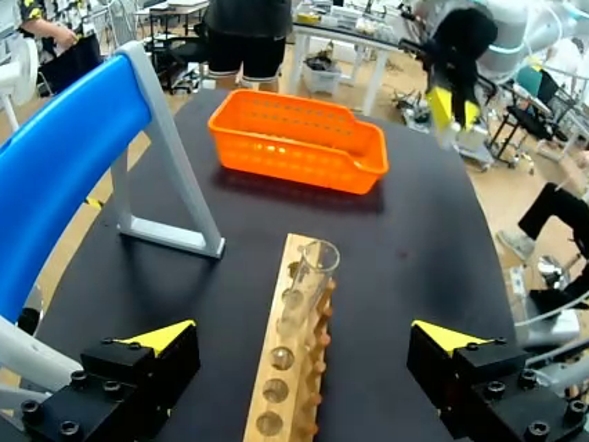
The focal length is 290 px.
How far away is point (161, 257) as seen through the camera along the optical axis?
1.218ft

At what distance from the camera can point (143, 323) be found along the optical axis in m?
0.308

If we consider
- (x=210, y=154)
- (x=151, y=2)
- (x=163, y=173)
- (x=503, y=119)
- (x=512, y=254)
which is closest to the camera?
(x=163, y=173)

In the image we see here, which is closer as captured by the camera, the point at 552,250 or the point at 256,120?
the point at 256,120

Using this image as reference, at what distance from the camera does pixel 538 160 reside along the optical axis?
2.513 m

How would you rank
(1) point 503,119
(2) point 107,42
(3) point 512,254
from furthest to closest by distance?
(2) point 107,42 > (1) point 503,119 > (3) point 512,254

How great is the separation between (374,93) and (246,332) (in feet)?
5.899

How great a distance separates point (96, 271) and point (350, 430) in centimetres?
38.2

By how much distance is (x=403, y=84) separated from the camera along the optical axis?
2961 mm

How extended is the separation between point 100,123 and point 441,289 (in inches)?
18.24

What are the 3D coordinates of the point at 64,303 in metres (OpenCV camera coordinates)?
(-0.313, 0.112, 0.297)

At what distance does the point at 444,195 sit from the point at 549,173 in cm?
323.0

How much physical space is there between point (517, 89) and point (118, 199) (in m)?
2.602

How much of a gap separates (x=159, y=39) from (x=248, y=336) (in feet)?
8.430

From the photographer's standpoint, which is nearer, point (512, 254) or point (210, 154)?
point (210, 154)

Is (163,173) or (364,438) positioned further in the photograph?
(163,173)

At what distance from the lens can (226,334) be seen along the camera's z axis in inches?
12.62

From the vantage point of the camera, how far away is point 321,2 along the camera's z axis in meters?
1.893

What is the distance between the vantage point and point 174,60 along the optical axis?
6.609 ft

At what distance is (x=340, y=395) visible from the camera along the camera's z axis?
288 millimetres

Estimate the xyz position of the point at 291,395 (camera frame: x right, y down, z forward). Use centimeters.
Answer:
(-0.4, 14.5, 21.4)

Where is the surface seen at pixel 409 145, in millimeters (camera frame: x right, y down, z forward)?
(272, -178, 640)

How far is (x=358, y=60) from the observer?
2.530 meters
